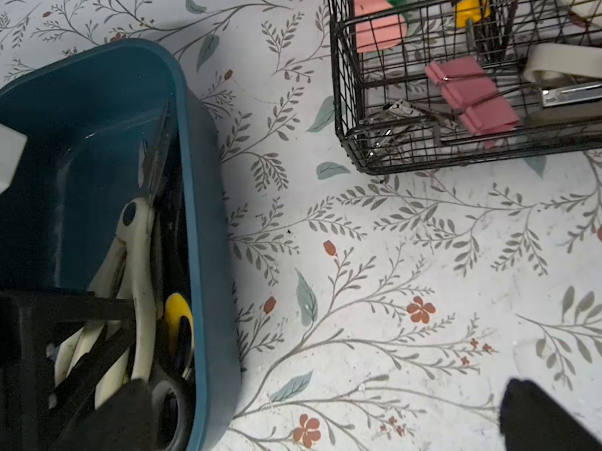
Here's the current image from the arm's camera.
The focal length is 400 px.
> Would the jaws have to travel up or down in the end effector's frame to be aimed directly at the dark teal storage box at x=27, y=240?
down
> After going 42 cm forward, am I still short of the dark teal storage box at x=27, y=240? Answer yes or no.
No
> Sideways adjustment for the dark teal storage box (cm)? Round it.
left 22
